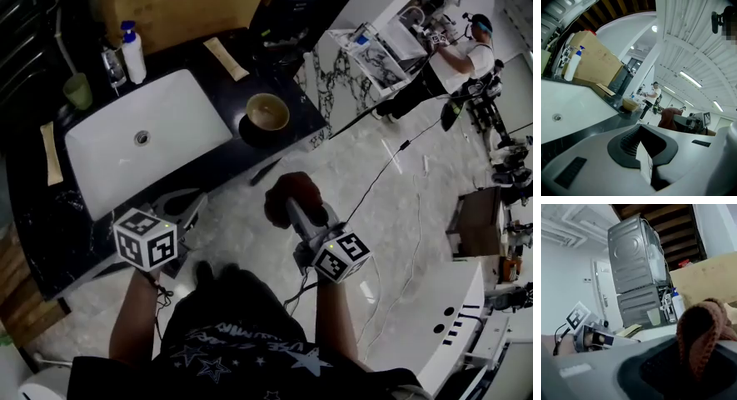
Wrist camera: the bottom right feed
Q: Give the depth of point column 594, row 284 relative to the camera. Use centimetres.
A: 284.1 centimetres
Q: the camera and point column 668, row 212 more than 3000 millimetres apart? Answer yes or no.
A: No
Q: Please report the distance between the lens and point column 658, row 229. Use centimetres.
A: 179.1 centimetres
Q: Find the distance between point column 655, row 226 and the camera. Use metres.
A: 1.809 metres
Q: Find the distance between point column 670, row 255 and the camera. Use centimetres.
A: 239.0 centimetres
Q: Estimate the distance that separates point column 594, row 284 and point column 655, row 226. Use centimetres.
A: 199.1 centimetres
